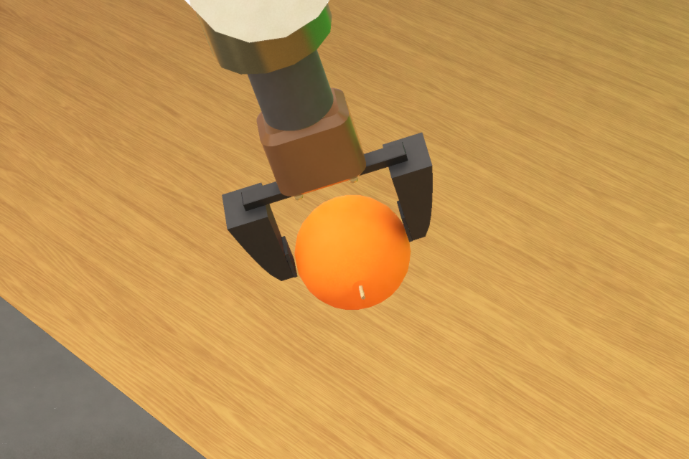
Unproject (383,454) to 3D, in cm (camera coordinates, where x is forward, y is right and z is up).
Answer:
(267.2, 5.6, -32.1)

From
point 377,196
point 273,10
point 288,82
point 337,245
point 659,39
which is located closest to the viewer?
point 273,10

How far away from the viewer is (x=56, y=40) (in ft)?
13.640

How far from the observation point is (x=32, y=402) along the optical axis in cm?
144.3

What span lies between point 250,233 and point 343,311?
194.3 cm

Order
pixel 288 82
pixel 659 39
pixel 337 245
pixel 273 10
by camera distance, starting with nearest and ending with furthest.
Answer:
pixel 273 10
pixel 288 82
pixel 337 245
pixel 659 39

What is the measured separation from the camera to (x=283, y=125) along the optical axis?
106.2 cm

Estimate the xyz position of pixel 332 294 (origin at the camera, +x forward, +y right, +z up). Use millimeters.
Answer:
(1139, -7, -39)

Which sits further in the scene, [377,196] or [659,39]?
[659,39]

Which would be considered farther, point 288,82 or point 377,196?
point 377,196

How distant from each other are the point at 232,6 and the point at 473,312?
6.946 feet

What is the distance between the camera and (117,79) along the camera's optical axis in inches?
155.47

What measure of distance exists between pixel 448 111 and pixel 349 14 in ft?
1.993

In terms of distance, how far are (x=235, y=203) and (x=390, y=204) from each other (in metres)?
2.294

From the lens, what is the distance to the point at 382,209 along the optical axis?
3.751 ft

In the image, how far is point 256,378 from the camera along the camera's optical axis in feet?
9.379

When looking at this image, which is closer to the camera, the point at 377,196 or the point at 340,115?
the point at 340,115

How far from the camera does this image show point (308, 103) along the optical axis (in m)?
1.053

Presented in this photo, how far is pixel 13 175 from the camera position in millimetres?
3517

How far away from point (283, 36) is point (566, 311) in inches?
83.47

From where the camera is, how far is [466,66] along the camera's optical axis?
4.028 m

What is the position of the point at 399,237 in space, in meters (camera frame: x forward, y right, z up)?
(1.139, 0.033, -0.005)

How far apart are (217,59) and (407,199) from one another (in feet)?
0.507
